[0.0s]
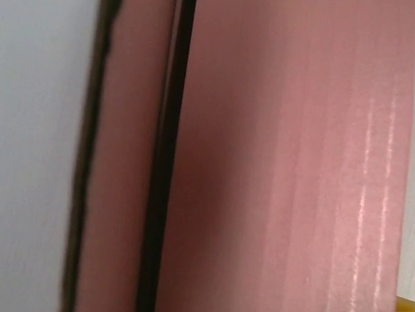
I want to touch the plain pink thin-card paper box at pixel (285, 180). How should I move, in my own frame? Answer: Right 4 mm, then up 40 mm, then back 8 mm.
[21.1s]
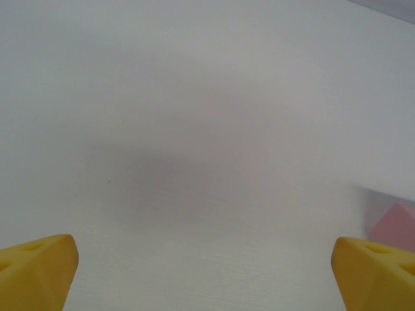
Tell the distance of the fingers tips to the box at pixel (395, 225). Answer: 210 mm.
